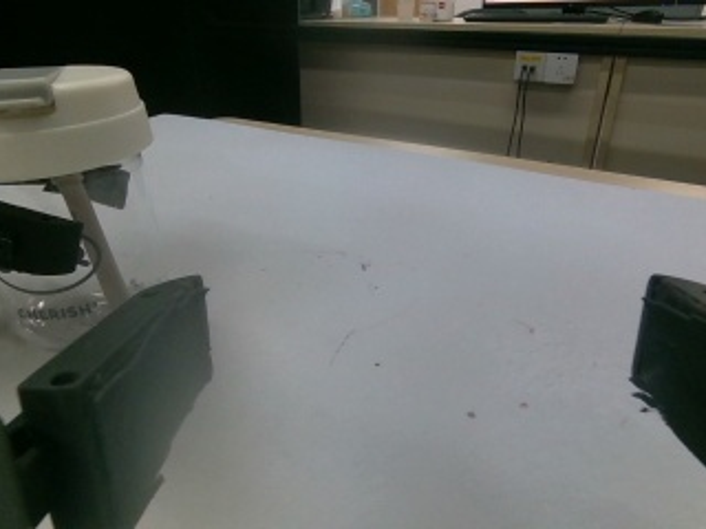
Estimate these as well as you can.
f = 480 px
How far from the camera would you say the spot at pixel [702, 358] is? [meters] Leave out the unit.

0.070

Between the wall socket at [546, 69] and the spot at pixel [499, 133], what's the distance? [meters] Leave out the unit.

0.231

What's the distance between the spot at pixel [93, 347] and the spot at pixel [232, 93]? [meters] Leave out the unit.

1.319

